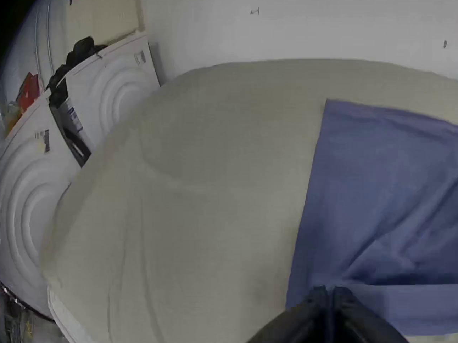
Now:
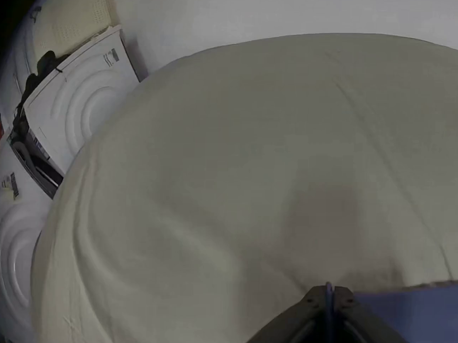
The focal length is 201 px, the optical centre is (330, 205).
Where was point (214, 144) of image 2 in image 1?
[261, 114]
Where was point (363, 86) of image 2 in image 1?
[336, 94]
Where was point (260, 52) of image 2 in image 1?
[269, 71]
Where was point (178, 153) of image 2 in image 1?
[238, 118]
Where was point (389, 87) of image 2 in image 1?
[350, 94]
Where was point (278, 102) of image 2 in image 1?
[292, 100]
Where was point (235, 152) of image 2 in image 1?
[274, 117]
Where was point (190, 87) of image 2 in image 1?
[225, 89]
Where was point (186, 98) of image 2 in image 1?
[227, 95]
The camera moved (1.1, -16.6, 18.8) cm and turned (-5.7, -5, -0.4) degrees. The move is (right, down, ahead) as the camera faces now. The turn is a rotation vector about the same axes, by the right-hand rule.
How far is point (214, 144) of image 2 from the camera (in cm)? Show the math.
In image 1: (261, 114)
Lens distortion: too large to triangulate
Estimated depth ≈ 18.7 cm
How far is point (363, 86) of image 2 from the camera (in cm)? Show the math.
In image 1: (336, 94)
Lens distortion: too large to triangulate
Estimated depth ≈ 24.7 cm
